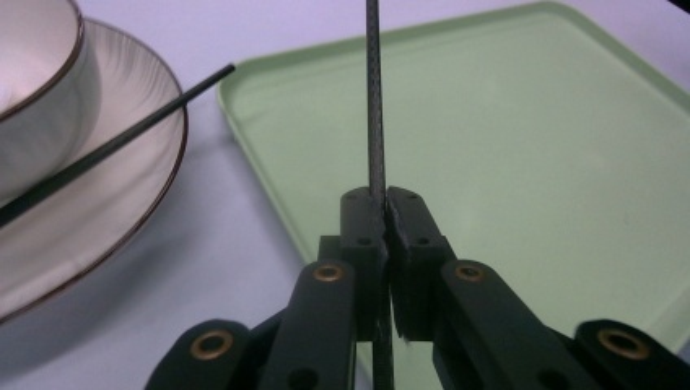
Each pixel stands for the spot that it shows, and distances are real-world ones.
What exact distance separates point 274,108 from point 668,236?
275 millimetres

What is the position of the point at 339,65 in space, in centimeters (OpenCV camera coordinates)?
(-0.3, -9.4, 25.6)

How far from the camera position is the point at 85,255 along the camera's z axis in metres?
0.14

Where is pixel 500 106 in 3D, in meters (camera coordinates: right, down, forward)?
(0.121, -0.068, 0.270)

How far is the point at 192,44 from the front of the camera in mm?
243

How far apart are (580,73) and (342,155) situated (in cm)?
25.7

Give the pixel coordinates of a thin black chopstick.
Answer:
(375,114)

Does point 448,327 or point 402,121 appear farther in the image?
point 402,121

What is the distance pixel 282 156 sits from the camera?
204 mm

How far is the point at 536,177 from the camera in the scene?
0.24 metres

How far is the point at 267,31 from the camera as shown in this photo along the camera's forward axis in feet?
0.87

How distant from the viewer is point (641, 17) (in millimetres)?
416

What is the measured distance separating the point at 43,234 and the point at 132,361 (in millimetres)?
69

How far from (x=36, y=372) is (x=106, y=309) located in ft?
0.10

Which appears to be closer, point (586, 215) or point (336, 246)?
point (336, 246)

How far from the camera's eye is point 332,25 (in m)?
0.29

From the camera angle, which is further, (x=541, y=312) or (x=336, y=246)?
(x=541, y=312)

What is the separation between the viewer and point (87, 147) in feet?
0.56
